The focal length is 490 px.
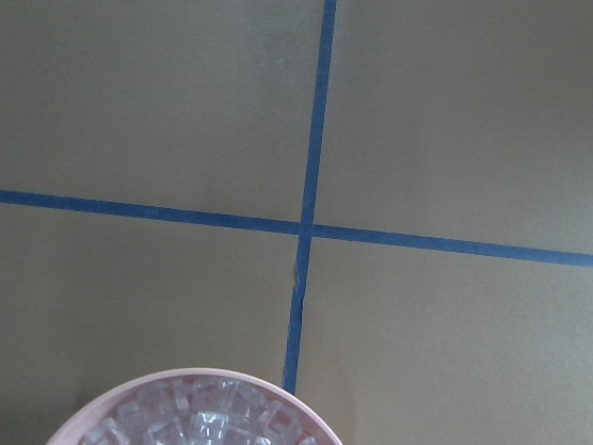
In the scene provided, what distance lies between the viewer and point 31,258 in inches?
14.86

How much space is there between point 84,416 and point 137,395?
0.116 ft

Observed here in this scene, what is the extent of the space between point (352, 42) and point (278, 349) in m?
0.258

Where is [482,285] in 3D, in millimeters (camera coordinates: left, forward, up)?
(-149, 394, -51)

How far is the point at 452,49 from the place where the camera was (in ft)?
1.367

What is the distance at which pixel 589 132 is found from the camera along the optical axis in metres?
0.415

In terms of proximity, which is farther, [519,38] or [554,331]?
[519,38]

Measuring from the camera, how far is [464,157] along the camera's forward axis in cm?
40.6

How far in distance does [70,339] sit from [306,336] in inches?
7.00

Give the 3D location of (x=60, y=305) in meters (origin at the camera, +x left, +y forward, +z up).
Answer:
(0.179, 0.374, -0.063)

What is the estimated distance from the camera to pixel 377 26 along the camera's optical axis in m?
0.416

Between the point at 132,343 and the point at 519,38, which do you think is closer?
the point at 132,343

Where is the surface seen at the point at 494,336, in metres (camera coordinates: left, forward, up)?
(-0.157, 0.390, -0.091)

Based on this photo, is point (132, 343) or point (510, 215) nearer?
point (132, 343)

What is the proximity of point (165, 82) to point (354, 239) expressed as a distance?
198 millimetres

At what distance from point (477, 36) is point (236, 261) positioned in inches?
10.94

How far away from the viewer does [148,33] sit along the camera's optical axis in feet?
1.327

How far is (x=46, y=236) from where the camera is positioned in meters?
0.380

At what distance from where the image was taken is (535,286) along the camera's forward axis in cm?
39.7

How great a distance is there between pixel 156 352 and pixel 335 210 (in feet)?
0.578

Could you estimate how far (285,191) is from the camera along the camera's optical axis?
0.394 metres
